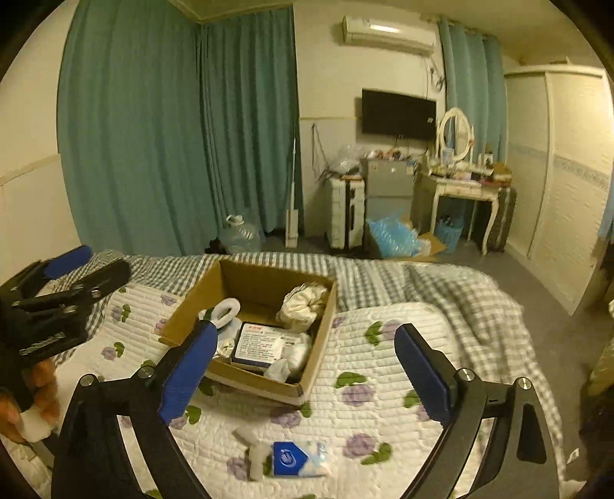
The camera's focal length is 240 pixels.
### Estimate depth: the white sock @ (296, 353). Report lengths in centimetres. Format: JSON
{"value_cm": 29}

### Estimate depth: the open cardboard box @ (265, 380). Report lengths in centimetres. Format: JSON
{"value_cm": 25}

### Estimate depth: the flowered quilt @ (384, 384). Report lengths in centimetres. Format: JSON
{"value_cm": 32}

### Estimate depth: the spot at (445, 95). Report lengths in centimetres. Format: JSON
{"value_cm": 161}

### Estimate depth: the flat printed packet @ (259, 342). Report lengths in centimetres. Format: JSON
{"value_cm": 33}

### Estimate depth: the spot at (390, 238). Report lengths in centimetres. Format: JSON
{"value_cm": 154}

